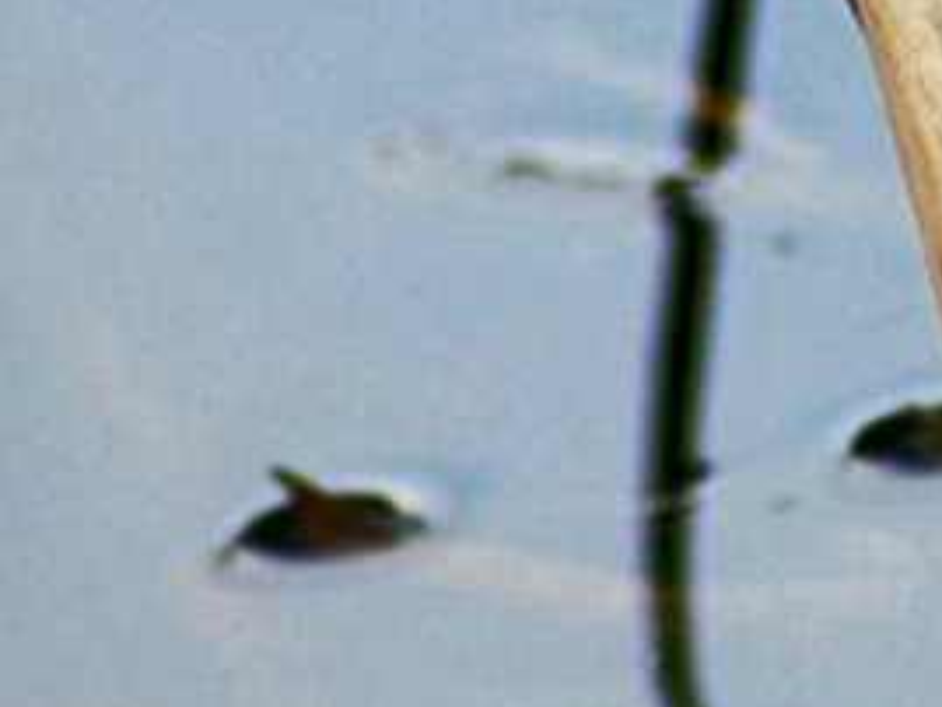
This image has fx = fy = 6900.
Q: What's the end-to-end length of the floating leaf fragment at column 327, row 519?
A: 1.0 centimetres
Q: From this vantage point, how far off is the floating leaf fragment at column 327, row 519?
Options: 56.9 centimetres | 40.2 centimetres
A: 40.2 centimetres
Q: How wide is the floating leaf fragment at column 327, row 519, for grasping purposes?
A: 0.5 centimetres
